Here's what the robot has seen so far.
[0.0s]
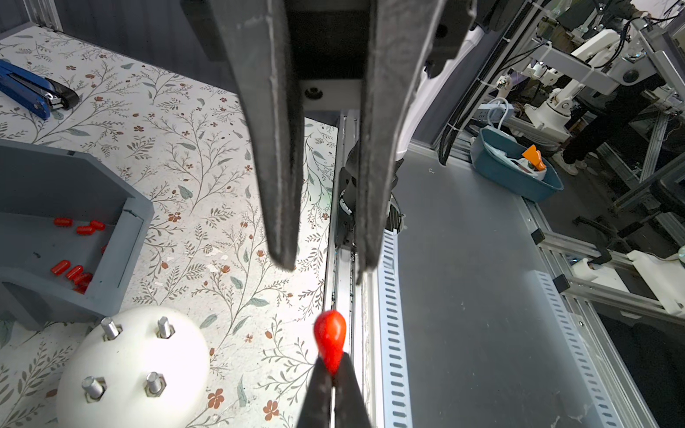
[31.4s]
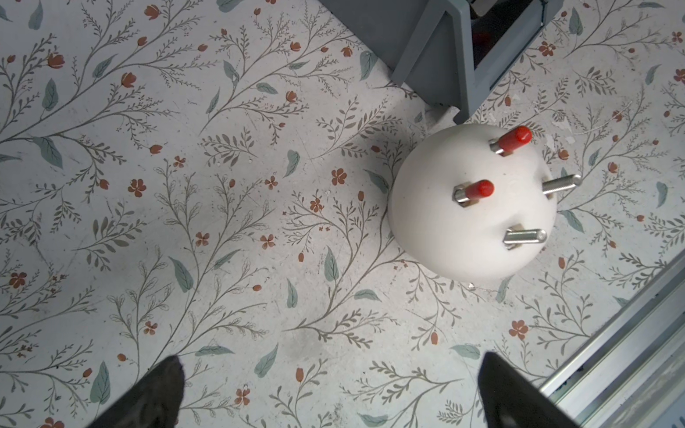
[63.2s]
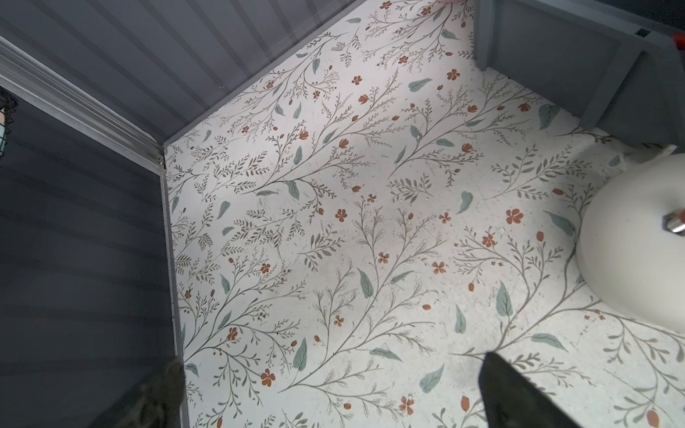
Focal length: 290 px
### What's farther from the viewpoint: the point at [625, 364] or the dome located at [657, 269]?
the point at [625, 364]

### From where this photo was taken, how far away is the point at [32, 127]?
40.5 cm

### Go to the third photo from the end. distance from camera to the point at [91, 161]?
33.1 cm

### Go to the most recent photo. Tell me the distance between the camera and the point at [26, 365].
29.6 cm

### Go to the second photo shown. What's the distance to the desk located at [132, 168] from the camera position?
27.9 cm

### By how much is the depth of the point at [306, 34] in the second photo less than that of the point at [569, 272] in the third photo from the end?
40.0 cm

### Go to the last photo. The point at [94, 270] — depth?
40.2 cm

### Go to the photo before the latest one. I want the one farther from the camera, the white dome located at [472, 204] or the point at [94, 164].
the point at [94, 164]

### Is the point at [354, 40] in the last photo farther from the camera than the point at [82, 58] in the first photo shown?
no

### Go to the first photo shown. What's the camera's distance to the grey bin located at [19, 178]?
32.9 cm

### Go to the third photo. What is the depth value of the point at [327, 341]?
35.3 cm

